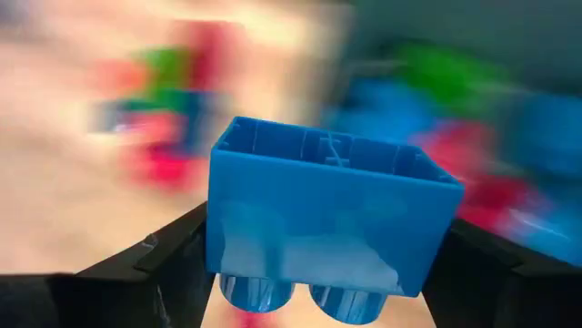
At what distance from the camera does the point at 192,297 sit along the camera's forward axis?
7.5 centimetres

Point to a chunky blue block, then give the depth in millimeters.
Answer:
(328,223), 79 millimeters

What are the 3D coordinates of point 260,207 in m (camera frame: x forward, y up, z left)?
(0.077, -0.012, 0.008)

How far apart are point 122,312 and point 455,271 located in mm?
75

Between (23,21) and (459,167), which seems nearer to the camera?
(459,167)

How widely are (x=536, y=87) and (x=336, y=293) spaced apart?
0.265 metres

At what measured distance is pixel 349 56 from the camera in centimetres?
27.5

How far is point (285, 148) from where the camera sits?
104 mm

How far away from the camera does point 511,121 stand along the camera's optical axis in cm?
24.7

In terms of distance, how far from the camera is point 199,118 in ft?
0.933

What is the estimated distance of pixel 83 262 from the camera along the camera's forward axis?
335 mm

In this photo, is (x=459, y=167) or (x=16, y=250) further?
(x=16, y=250)

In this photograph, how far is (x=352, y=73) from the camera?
0.276m

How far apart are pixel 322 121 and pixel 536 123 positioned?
6.83 inches

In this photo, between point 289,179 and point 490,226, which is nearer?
point 289,179

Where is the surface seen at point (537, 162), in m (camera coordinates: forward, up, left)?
(0.236, -0.001, -0.201)

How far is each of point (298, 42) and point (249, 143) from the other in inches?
8.28

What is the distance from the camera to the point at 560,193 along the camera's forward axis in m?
0.234
